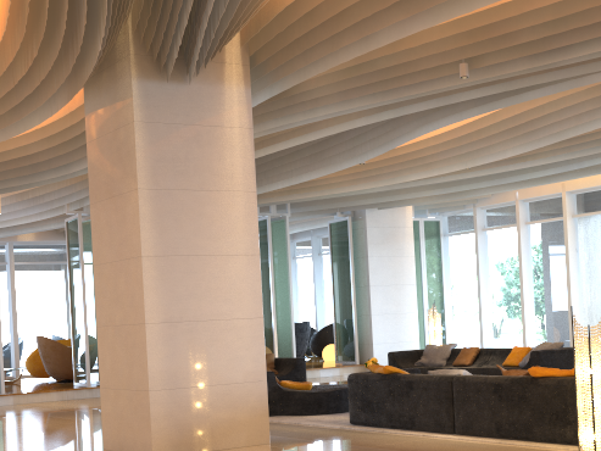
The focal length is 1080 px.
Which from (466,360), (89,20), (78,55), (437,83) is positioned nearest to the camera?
(89,20)

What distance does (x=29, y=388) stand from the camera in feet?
68.5

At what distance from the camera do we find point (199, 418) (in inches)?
403

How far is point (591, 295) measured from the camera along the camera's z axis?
69.2 ft

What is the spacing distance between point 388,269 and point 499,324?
274 cm

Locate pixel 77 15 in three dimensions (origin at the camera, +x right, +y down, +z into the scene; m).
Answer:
(-1.87, -1.75, 9.42)

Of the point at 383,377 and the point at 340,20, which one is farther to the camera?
the point at 383,377

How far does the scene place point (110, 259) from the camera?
10780mm

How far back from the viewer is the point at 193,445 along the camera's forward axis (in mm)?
10169

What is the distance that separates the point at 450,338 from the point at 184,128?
15.4 metres

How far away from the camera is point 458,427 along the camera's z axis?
1018 cm

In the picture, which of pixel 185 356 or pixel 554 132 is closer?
pixel 185 356

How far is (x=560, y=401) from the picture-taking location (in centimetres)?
902

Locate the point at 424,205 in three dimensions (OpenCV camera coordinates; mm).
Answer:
(2828, -451, 24553)

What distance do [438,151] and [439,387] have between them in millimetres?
7293

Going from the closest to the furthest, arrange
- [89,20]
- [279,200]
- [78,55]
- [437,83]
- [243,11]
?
1. [243,11]
2. [89,20]
3. [78,55]
4. [437,83]
5. [279,200]

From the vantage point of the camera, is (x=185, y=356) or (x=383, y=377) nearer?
(x=185, y=356)

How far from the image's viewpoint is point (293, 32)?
10037 millimetres

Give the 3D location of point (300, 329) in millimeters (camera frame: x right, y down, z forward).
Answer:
(3, 2507, 25910)

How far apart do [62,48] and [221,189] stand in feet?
6.45

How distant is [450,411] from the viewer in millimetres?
10299

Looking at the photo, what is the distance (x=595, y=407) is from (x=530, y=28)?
377 cm

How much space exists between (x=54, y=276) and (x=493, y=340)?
11.2 meters
